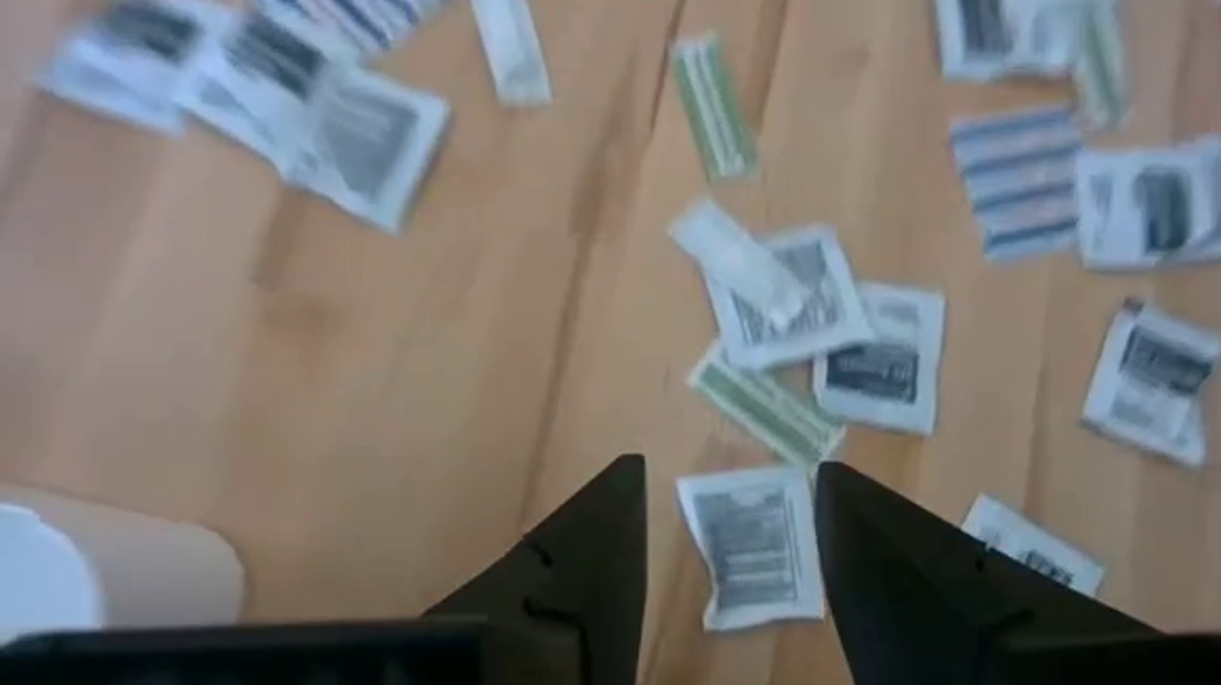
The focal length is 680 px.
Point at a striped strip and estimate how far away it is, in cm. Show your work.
Location: (707, 89)
Endpoints: (687, 116), (737, 99)
Apparent size = √((737 − 687)² + (116 − 99)²) = 53 px
True size ≈ 2.2 cm
Distance = focal length × true size / apparent size = 680 × 2.2 / 53 = 28.2 cm
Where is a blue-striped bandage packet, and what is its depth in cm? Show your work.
Location: (1016, 150)
Endpoints: (1012, 114), (1034, 253)
Apparent size = √((1034 − 1012)² + (253 − 114)²) = 141 px
True size ≈ 6.2 cm
Distance = focal length × true size / apparent size = 680 × 6.2 / 141 = 29.9 cm
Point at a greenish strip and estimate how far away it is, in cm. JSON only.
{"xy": [717, 383], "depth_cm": 25.8}
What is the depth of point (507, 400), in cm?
24.9
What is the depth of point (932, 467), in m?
0.260
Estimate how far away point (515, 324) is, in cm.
25.5
